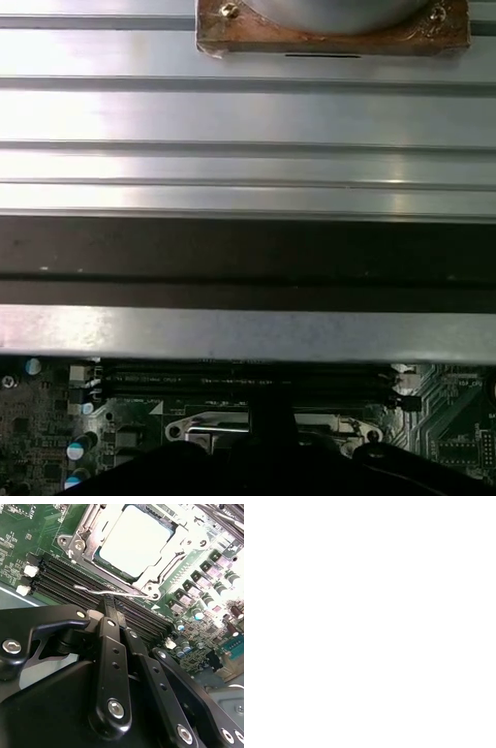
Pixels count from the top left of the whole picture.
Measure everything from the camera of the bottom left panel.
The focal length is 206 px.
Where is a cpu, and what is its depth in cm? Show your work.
Location: (135, 539)
Endpoints: (112, 528), (159, 558)
Apparent span = √((159 - 112)² + (558 - 528)²) = 56 px
Real span ≈ 4.3 cm
Depth = focal length · real span / apparent span = 206 · 4.3 / 56 = 15.8 cm
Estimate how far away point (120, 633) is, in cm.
12.4
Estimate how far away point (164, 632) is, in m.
0.21
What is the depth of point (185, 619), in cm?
20.3
